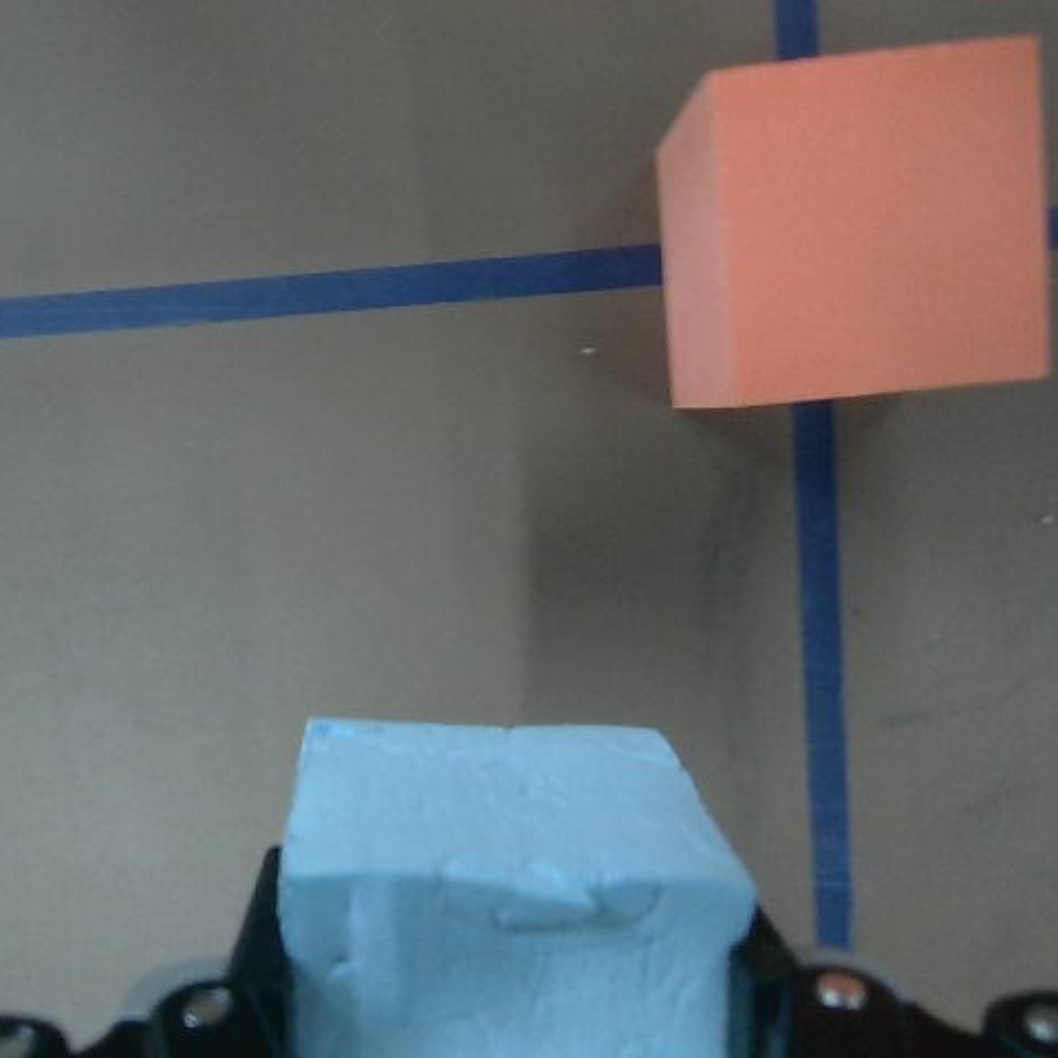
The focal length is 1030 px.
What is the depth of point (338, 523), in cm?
26.6
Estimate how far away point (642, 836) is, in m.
0.133
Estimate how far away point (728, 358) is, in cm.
19.7
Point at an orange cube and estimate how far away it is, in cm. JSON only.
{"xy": [854, 199], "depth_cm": 18.9}
